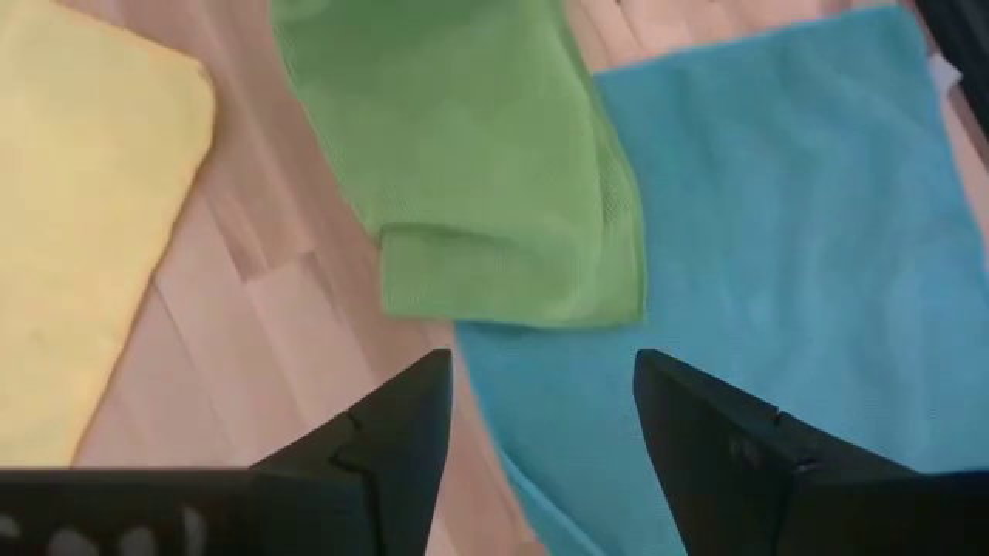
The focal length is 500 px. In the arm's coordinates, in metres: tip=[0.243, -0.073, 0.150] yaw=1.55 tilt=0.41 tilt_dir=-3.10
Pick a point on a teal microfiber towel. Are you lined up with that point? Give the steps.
Teal microfiber towel: at (819, 291)
Going straight down, the gripper lands at: (524, 330)
Offset right in the image ≈ 0.159 m
Offset up in the image ≈ 0.021 m
Image right, in the arm's axes = (cos(yaw), sin(yaw)) = (cos(1.55), sin(1.55)) = (0.021, 1.000)
Image up, in the arm's axes = (-sin(yaw), cos(yaw)) = (-1.000, 0.021)
Move = offset right * image right + offset up * image up = 0.159 * (0.021, 1.000) + 0.021 * (-1.000, 0.021) = (-0.018, 0.159) m
New position = tip + move = (0.243, -0.073) + (-0.018, 0.159) = (0.225, 0.086) m
Length of the move = sqrt((-0.018)^2 + 0.159^2) = 0.160 m
Lined up (within 0.02 m)? 0.160 >= 0.02, so no
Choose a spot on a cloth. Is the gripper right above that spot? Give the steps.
Cloth: at (104, 94)
Going straight down, the gripper lands at: (524, 330)
Offset right in the image ≈ -0.234 m
Offset up in the image ≈ 0.128 m
Image right, in the arm's axes = (cos(yaw), sin(yaw)) = (cos(1.55), sin(1.55)) = (0.021, 1.000)
Image up, in the arm's axes = (-sin(yaw), cos(yaw)) = (-1.000, 0.021)
Move = offset right * image right + offset up * image up = -0.234 * (0.021, 1.000) + 0.128 * (-1.000, 0.021) = (-0.133, -0.231) m
New position = tip + move = (0.243, -0.073) + (-0.133, -0.231) = (0.110, -0.304) m
Length of the move = sqrt((-0.133)^2 + (-0.231)^2) = 0.267 m
Lined up (within 0.02 m)? 0.267 >= 0.02, so no
